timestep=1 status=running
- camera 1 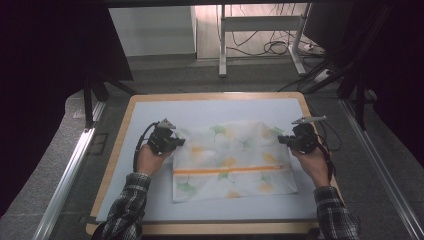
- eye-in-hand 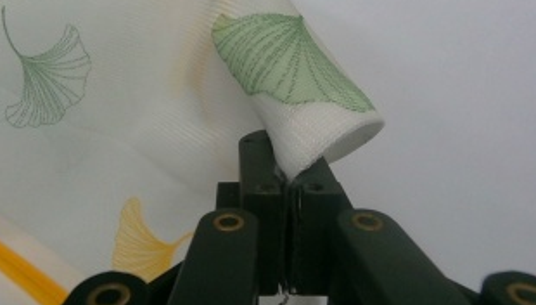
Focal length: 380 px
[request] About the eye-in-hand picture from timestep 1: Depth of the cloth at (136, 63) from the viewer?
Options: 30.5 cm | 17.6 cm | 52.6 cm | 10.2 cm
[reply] 17.6 cm
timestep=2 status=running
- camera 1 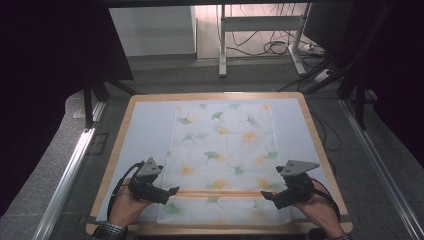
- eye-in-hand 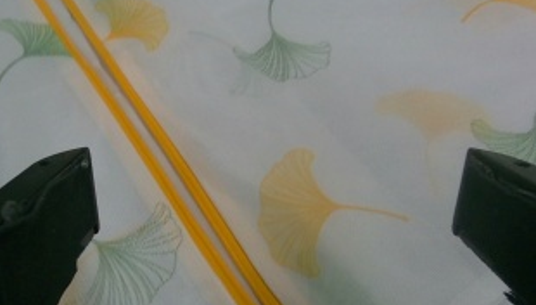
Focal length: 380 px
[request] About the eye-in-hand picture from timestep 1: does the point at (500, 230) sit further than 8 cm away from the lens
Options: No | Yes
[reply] Yes
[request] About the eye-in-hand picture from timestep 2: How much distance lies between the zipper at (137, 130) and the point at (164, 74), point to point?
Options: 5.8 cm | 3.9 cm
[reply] 3.9 cm
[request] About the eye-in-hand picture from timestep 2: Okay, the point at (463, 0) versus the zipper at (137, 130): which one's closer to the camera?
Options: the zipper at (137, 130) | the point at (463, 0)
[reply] the zipper at (137, 130)
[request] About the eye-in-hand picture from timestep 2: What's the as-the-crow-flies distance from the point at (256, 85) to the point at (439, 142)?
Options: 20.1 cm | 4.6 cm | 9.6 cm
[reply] 9.6 cm
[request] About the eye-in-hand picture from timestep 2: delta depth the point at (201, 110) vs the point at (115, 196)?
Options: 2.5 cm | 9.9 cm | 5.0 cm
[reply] 2.5 cm
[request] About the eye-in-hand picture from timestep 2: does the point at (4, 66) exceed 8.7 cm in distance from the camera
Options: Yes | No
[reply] Yes
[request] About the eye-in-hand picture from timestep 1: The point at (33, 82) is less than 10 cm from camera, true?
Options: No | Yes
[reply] No
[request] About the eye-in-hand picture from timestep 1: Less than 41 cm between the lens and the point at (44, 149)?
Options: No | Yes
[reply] Yes
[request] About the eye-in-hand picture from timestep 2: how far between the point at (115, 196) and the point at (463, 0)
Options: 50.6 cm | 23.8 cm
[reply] 23.8 cm
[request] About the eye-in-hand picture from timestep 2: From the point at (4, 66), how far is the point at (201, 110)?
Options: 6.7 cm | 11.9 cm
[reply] 11.9 cm
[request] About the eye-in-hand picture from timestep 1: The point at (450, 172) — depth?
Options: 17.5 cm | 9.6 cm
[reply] 17.5 cm
